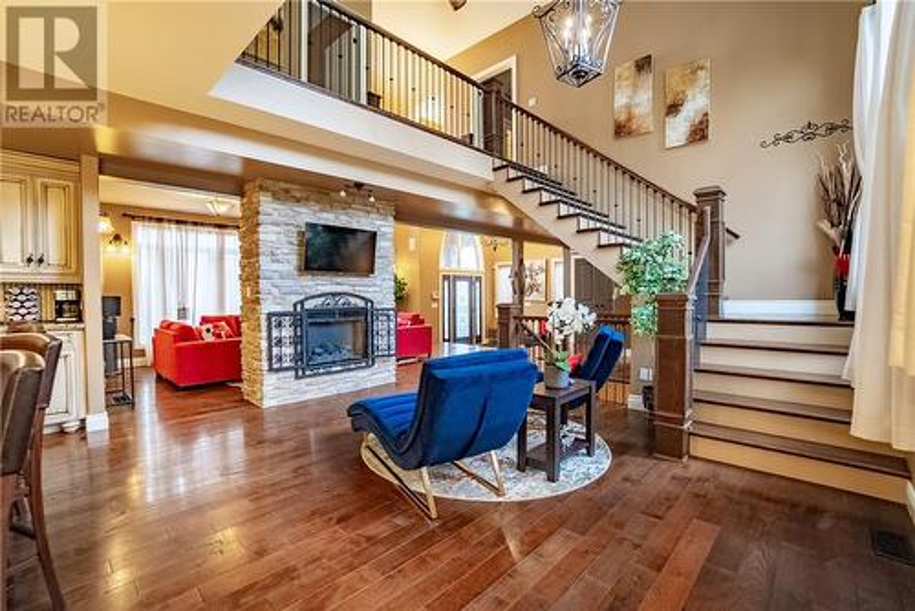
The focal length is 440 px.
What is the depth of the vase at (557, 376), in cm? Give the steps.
Edge pixels: (543, 379), (571, 379)
True span ≈ 20.9 cm
Apparent span = 571 - 543 = 28 px
Depth = focal length · true span / apparent span = 440 · 20.9 / 28 = 328.4 cm
